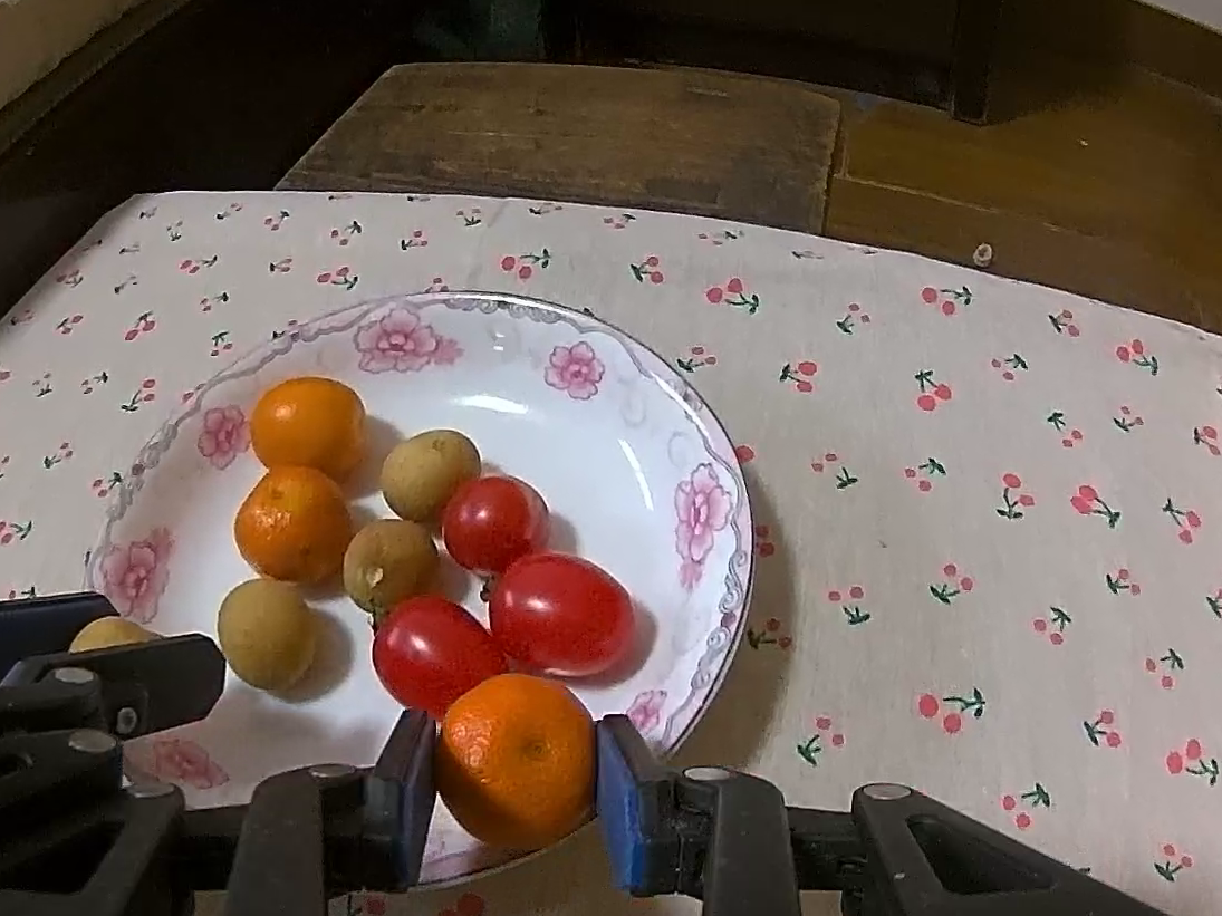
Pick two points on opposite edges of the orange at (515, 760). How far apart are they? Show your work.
Physical size ≈ 3.1 cm
Opposite edges: (515, 673), (515, 849)
Size in pixels = 849 - 673 = 176 px
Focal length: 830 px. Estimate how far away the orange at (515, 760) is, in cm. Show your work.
Distance from the camera = focal length * physical size / size in pixels = 830 * 3.1 / 176 = 14.6 cm
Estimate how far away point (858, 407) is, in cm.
25.4
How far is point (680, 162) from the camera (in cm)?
36.1
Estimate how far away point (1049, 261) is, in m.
0.649
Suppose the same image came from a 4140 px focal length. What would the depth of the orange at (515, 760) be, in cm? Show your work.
Distance from the camera = focal length * physical size / size in pixels = 4140 * 3.1 / 176 = 72.9 cm
